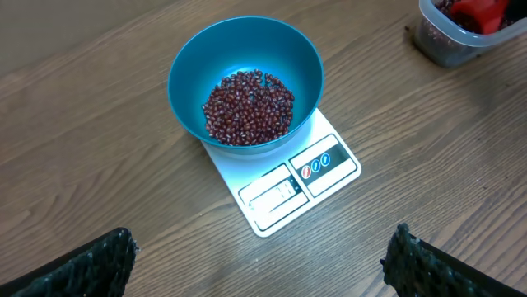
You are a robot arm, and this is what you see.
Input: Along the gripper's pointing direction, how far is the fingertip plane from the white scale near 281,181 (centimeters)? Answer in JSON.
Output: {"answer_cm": 20.4}
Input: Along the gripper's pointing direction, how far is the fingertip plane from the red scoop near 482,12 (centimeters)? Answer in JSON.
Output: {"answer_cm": 30.5}
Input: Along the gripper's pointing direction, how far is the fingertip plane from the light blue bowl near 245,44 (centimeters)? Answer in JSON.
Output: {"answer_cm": 29.4}
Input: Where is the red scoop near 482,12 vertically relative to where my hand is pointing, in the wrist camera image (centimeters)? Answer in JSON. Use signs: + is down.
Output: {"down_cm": -7.9}
